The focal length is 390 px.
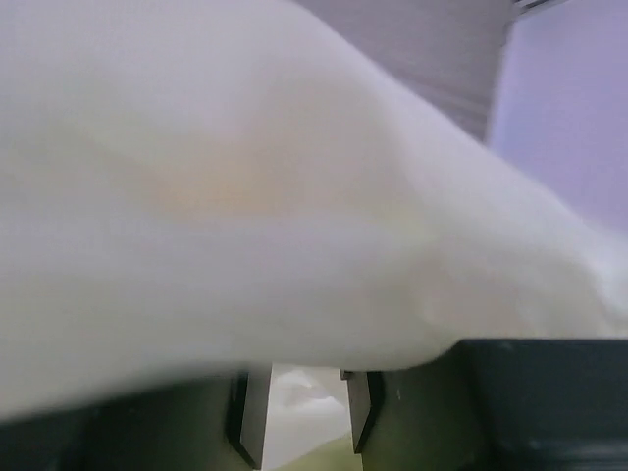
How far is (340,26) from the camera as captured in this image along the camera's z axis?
0.256m

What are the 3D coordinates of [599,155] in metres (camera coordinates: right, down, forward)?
(0.225, -0.063, 0.302)

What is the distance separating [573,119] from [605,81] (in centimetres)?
3.3

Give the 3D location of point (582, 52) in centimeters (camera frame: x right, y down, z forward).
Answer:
(22.4, -15.3, 31.9)

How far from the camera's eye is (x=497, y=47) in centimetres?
32.4

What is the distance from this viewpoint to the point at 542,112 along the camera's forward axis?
34.5cm

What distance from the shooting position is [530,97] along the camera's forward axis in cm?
35.5

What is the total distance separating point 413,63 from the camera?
0.287 metres

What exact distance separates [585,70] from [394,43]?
171mm

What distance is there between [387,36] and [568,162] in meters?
0.188

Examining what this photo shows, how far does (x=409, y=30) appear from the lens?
282mm

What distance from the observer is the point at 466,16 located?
0.303 meters

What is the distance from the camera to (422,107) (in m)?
0.296

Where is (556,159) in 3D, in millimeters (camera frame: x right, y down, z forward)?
(209, -66, 330)

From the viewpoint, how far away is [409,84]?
289 millimetres

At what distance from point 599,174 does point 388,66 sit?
0.188 m

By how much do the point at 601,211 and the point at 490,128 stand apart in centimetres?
11.0
